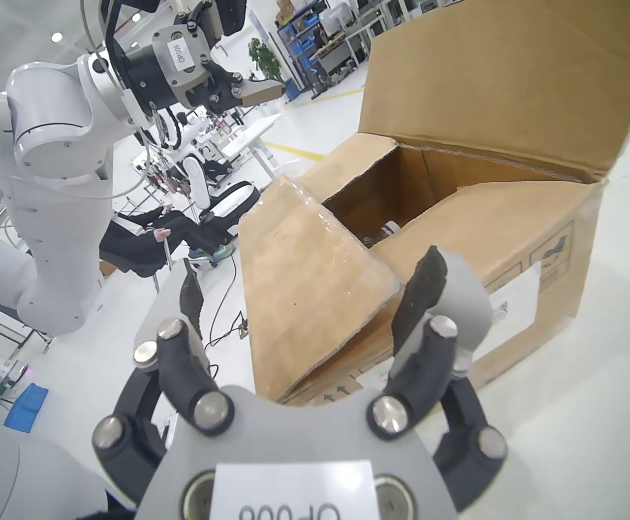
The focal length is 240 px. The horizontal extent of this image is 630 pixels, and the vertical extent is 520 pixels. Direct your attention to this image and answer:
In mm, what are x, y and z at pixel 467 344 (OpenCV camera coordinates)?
(55, 30, 75)

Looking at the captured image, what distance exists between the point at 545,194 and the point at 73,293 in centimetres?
53.0

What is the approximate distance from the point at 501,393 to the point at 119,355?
2941 mm

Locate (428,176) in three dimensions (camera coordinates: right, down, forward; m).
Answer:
(0.162, -0.101, 0.292)

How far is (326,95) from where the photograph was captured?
4.354m

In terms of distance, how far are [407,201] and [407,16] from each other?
17.130 ft

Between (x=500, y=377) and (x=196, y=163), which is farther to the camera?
(x=196, y=163)

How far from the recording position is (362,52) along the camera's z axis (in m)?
4.381

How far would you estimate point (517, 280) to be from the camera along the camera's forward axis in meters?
0.134

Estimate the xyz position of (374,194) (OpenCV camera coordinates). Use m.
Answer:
(0.108, -0.091, 0.353)

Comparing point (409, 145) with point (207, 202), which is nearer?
point (409, 145)

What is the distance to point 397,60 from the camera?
266 millimetres

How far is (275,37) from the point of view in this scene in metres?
5.198

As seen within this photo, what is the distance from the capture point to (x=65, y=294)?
0.325m

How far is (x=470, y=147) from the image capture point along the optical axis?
0.214 m

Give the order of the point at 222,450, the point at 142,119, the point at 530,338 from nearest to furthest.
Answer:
the point at 222,450 → the point at 530,338 → the point at 142,119

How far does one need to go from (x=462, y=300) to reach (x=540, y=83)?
0.196 meters

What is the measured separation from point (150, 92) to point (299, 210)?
19.1cm

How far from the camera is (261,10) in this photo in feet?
16.382

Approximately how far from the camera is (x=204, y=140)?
419.8cm

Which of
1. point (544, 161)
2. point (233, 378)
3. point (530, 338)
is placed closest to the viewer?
point (544, 161)

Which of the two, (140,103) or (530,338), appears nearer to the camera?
(530,338)

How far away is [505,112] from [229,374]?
56.11 inches
